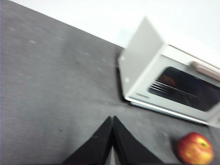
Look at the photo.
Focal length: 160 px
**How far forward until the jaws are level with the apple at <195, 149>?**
Looks like 17.0 centimeters.

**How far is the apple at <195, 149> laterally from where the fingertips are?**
Just about 18.3 centimeters to the right.

